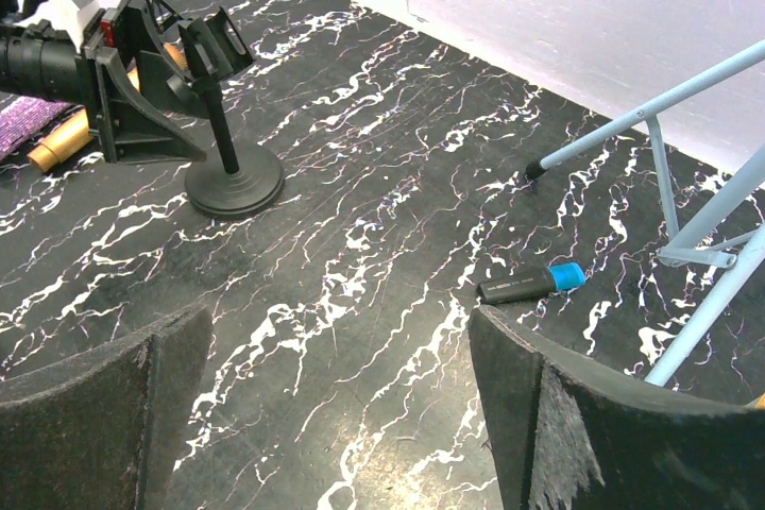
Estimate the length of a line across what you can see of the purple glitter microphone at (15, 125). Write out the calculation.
True span ≈ 4.2 cm
Edges: (3, 110), (26, 139)
Span in pixels = √((26 - 3)² + (139 - 110)²) = 37 px
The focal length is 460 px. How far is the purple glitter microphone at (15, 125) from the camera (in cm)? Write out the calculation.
Distance = focal length · true span / span in pixels = 460 · 4.2 / 37 = 52.2 cm
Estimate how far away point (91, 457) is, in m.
0.083
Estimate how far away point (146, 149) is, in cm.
41.0
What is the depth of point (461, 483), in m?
0.363
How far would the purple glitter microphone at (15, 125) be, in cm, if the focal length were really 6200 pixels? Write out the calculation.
Distance = focal length · true span / span in pixels = 6200 · 4.2 / 37 = 703.8 cm
